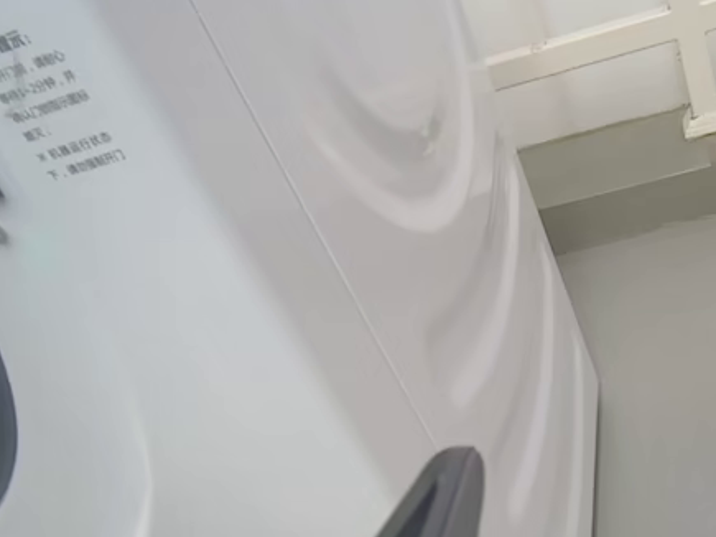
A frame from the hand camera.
How much distance separates the camera from the washing machine @ <224, 163> in m?
=> 0.327 metres.
how far away is the washing machine @ <224, 163> from the white railing @ <698, 7>
(in m)
=> 0.954 metres.
Depth reading at the point at <395, 323> in m?
=> 0.413 metres.
Would you say the white railing @ <698, 7> or the point at <389, 132> is farther from the camera?
=> The white railing @ <698, 7>.
